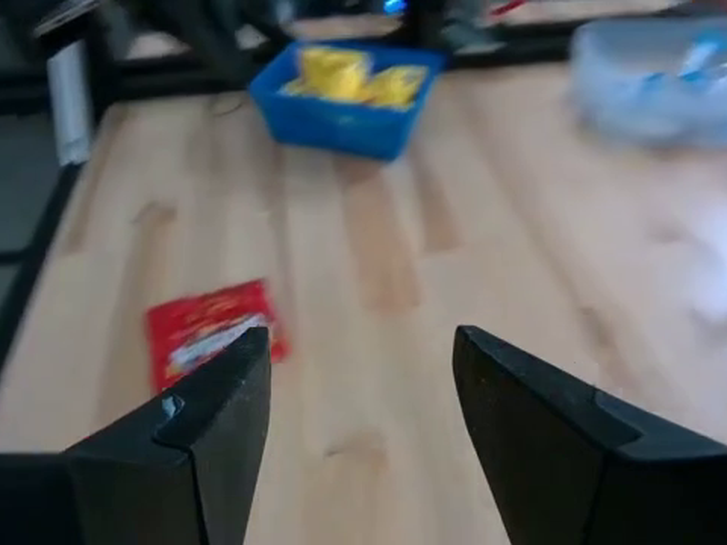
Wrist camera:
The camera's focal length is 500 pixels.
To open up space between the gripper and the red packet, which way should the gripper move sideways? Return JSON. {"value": "right"}
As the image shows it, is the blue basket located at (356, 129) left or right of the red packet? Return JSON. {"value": "right"}
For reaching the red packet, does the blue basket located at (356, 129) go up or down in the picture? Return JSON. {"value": "down"}
